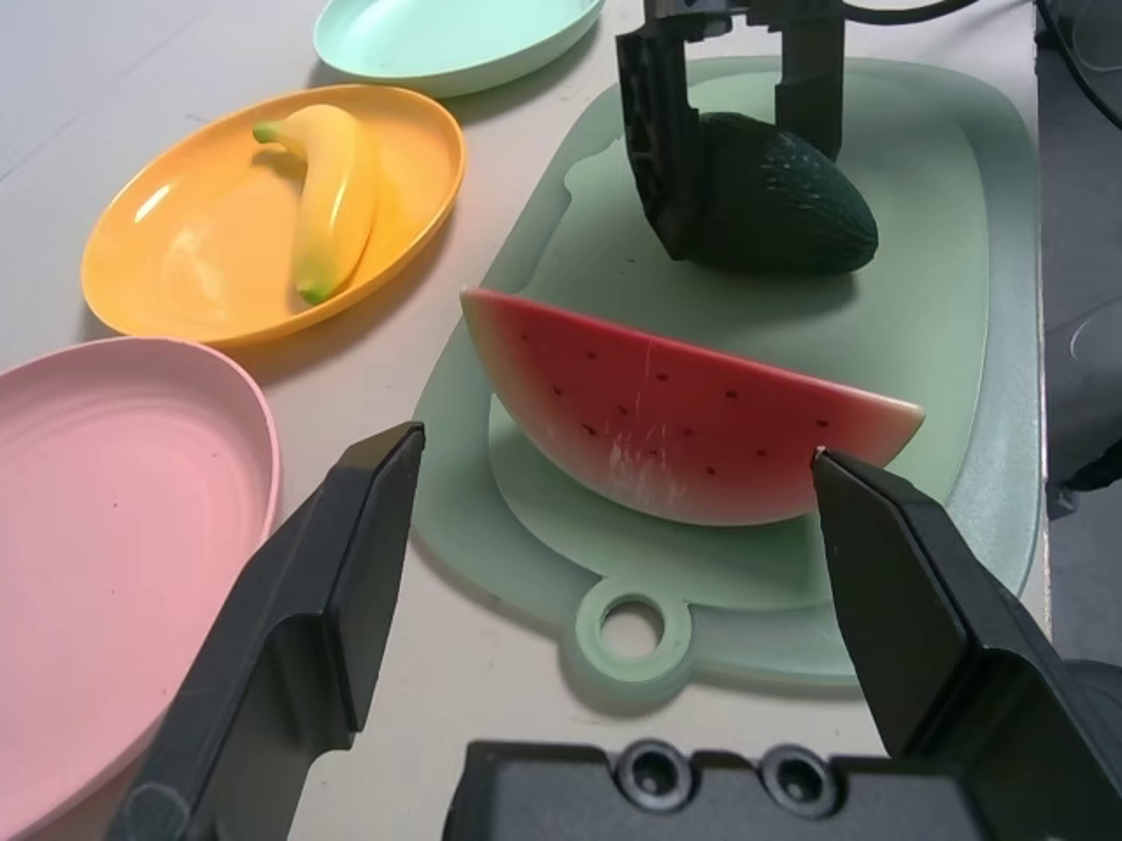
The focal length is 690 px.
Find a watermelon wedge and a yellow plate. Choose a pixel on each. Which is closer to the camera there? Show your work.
Watermelon wedge: at (688, 433), depth ≈ 18.4 cm
Yellow plate: at (188, 253), depth ≈ 35.5 cm
Depths: 18.4 < 35.5
Closer: watermelon wedge
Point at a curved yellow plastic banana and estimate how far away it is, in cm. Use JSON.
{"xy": [321, 135], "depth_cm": 34.9}
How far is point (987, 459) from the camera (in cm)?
21.4
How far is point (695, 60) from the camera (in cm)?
39.7
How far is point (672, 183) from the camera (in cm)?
25.4
